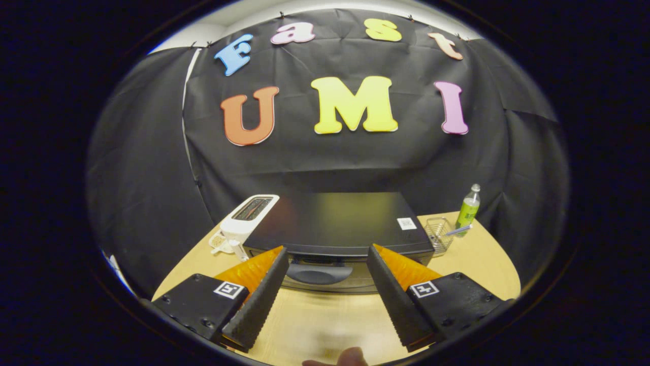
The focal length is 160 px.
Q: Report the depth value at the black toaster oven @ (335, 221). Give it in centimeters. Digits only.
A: 30.6
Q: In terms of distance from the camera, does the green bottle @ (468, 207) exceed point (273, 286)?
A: Yes.
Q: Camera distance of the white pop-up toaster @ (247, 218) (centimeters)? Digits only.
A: 36.3
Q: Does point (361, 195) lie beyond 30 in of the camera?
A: No.
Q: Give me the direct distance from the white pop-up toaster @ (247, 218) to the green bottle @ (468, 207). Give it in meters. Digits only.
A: 0.628
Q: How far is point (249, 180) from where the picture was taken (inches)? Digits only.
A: 27.5
